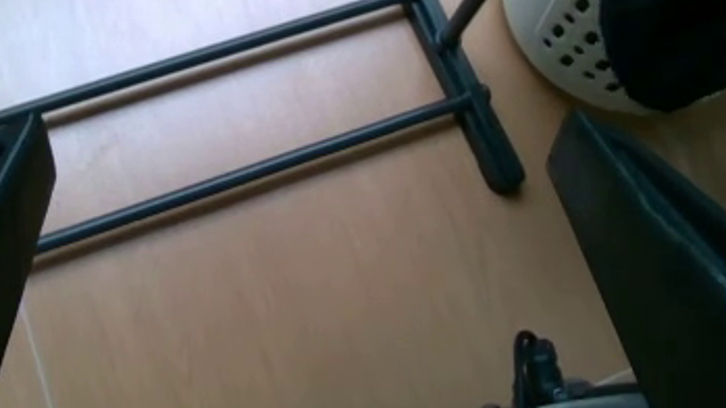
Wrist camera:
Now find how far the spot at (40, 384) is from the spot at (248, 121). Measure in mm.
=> Estimated: 405mm.
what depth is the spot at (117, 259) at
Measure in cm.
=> Around 78.9cm.
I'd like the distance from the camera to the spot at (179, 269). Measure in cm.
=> It's roughly 80.1cm from the lens.
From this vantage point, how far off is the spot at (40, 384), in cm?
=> Approximately 72.7cm.
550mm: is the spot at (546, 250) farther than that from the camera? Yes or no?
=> Yes.
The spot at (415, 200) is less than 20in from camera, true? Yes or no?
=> No.
